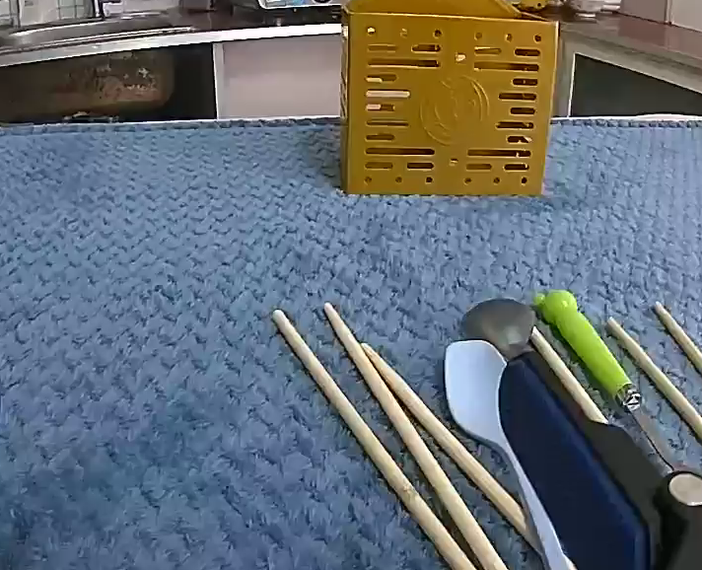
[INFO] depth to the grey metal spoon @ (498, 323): 290 mm
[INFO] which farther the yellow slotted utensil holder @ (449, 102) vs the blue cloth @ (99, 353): the yellow slotted utensil holder
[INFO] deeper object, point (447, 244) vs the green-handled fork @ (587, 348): point (447, 244)
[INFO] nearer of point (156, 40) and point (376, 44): point (376, 44)
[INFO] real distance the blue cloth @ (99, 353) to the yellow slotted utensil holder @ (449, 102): 282 mm
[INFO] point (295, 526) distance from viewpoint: 197 mm
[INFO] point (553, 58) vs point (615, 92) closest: point (553, 58)
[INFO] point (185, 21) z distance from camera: 1247 mm
